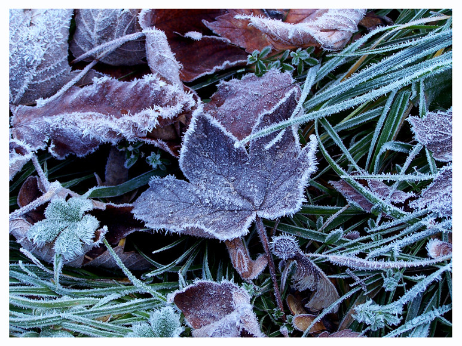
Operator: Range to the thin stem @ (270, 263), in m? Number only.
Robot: 0.192
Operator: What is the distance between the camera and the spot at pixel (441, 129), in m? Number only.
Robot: 0.191
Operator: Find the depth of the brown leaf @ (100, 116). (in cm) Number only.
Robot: 20.1
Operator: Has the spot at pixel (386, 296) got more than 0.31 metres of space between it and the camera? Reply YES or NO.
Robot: NO.
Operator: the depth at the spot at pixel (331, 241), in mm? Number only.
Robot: 193
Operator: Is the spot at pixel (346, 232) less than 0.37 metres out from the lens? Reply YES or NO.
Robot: YES.
